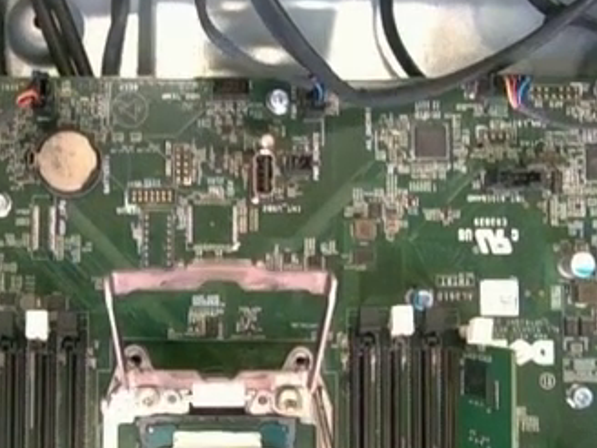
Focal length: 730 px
What distance separates pixel (430, 417) from the camera in centimeters?
24.3 cm
How far is pixel (534, 416) from me, looking through this camera in centimeters?
25.1 cm
Find the distance between pixel (102, 430) and pixel (261, 53). (Unit: centimeters)
14.2 cm
Give an estimate of the distance between pixel (35, 4) and pixel (430, 417). (Unit: centimeters)
19.7 cm
